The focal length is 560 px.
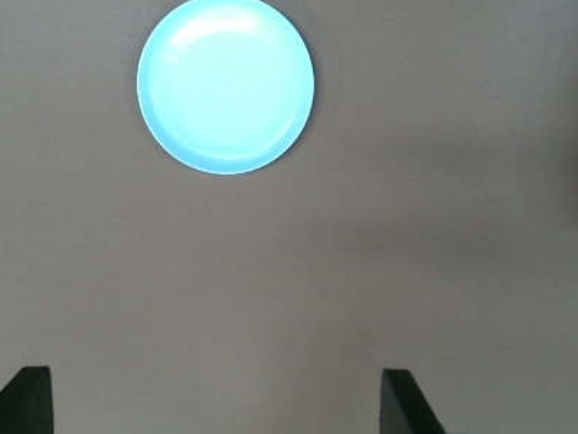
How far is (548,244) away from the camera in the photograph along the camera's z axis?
0.62m

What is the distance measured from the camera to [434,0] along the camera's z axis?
558mm

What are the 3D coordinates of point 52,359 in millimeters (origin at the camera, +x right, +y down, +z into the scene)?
(-292, 176, 677)

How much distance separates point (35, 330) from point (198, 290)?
0.695 feet

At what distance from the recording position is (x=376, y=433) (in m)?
0.69

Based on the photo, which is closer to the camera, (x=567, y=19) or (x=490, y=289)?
(x=567, y=19)

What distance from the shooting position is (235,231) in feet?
2.06

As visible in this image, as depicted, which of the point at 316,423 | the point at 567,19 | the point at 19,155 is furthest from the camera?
the point at 316,423

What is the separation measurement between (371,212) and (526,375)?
0.27 m

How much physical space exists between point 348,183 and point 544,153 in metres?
0.20

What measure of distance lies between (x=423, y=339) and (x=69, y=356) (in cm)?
42.3

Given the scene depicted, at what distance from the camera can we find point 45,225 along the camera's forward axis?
631mm

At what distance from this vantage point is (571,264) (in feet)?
2.06

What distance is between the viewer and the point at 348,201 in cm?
61.5

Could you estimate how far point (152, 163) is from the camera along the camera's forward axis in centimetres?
60.8

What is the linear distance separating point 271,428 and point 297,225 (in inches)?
10.27

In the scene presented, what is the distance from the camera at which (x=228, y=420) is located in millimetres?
693

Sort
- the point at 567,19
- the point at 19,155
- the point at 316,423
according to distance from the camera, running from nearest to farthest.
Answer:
1. the point at 567,19
2. the point at 19,155
3. the point at 316,423

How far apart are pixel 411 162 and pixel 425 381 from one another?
261 mm

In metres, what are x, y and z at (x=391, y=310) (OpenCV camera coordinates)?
(0.115, 0.105, 0.648)

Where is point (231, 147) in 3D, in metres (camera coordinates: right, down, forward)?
(-0.062, -0.075, 0.596)

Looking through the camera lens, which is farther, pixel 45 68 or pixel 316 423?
pixel 316 423
